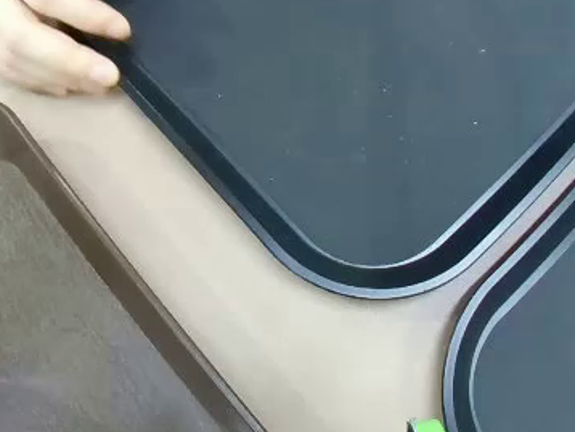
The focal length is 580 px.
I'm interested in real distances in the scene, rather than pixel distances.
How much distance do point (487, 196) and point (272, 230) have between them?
96 millimetres

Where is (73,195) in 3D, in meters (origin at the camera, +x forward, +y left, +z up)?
(0.252, 0.097, 0.011)

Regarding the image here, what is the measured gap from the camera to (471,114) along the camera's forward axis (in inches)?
10.05

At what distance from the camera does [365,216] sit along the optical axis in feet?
0.810

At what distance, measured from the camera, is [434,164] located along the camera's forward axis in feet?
0.822

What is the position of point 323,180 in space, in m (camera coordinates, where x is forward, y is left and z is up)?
(0.251, -0.016, 0.015)

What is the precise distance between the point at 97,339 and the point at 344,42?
0.176m

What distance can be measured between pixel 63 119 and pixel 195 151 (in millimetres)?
71

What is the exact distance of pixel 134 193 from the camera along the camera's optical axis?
0.842 feet

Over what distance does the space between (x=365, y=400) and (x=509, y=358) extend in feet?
0.213

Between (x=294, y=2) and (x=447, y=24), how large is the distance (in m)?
0.074

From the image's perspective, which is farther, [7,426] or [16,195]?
[16,195]

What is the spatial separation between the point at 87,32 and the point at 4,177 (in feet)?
0.273

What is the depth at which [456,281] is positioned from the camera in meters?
0.241

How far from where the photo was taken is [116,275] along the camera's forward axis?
24.3 centimetres

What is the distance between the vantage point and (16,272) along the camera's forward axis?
0.247 metres

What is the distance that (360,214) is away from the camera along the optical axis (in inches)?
9.73

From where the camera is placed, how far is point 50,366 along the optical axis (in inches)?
9.31

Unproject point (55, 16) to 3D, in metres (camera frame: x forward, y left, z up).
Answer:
(0.246, 0.105, 0.095)
